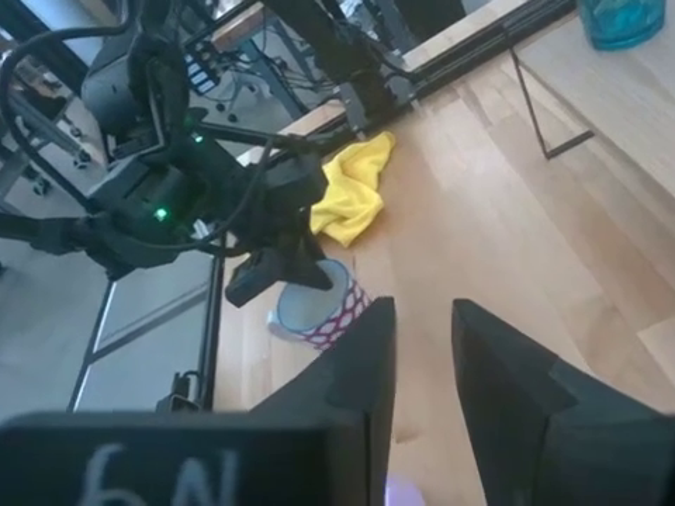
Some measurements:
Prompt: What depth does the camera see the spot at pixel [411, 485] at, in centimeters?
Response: ~37.9 cm.

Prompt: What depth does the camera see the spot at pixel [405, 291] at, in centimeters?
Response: ~53.7 cm.

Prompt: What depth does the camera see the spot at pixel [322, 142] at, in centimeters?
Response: ~82.7 cm.

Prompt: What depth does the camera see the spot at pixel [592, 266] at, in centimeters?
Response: ~42.8 cm.

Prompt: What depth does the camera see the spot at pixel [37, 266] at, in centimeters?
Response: ~370.1 cm.

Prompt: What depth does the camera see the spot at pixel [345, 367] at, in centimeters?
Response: ~7.3 cm.

